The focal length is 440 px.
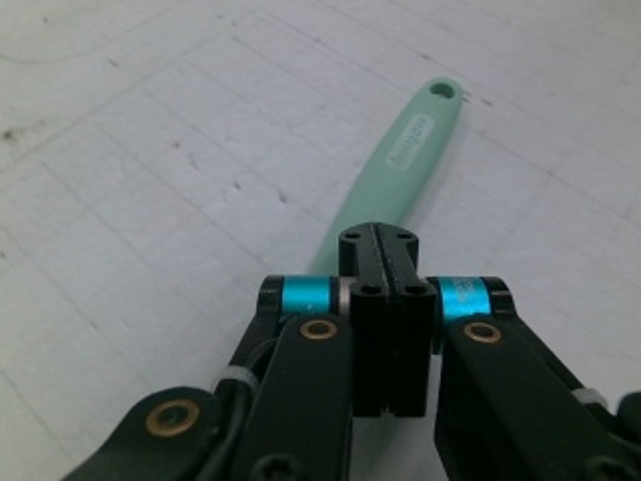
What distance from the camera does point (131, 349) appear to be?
10.5 cm

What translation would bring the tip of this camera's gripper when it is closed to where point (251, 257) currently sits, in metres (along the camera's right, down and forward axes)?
(-0.031, -0.003, 0.004)

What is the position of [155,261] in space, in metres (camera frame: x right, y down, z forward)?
(-0.044, 0.006, 0.117)

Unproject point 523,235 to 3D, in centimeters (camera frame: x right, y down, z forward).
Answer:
(5.7, -0.1, 12.1)

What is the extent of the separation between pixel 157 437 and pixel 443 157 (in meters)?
0.113

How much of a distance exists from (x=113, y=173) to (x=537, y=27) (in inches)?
6.49

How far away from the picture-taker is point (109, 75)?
152 mm

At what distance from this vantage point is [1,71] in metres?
0.153

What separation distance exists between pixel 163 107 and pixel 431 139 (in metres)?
0.088

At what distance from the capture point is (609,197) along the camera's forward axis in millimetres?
127

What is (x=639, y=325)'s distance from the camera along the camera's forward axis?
108 millimetres

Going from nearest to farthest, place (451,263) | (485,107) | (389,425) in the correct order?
(389,425), (451,263), (485,107)

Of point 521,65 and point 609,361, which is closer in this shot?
point 609,361

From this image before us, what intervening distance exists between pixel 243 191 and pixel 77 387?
6.5 centimetres

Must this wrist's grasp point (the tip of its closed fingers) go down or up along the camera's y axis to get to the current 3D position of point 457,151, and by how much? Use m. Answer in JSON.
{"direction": "up", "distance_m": 0.036}

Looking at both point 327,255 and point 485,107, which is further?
point 485,107

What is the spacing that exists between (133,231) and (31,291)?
2.9 cm

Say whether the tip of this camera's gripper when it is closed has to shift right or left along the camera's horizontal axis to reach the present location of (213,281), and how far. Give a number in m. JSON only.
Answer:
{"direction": "left", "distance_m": 0.041}

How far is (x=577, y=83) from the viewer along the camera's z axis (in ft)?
0.498

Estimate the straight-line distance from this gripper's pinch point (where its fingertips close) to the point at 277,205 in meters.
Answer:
0.033

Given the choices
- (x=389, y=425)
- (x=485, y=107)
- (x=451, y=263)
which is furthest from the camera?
(x=485, y=107)

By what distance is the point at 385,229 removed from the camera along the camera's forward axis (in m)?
0.093

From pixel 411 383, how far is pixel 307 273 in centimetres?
4.3

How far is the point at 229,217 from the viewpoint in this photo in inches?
4.86

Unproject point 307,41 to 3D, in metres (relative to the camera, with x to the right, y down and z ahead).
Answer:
(-0.005, -0.074, 0.162)

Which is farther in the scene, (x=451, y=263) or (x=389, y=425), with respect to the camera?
(x=451, y=263)

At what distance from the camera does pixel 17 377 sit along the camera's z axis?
10.2 cm
